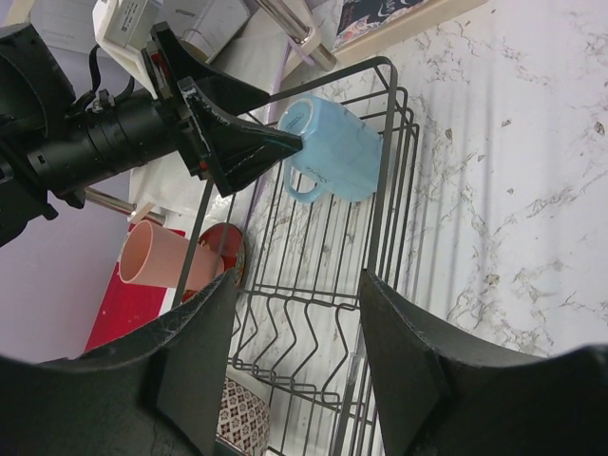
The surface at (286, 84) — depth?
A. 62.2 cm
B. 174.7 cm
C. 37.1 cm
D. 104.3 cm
A

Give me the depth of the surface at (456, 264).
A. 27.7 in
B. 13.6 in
B

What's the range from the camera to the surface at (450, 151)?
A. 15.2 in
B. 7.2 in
A

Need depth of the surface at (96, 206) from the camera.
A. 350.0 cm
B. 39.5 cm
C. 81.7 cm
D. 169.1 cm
C

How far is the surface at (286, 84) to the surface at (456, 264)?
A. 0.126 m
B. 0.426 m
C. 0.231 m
B

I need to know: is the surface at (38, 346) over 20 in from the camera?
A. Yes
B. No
A

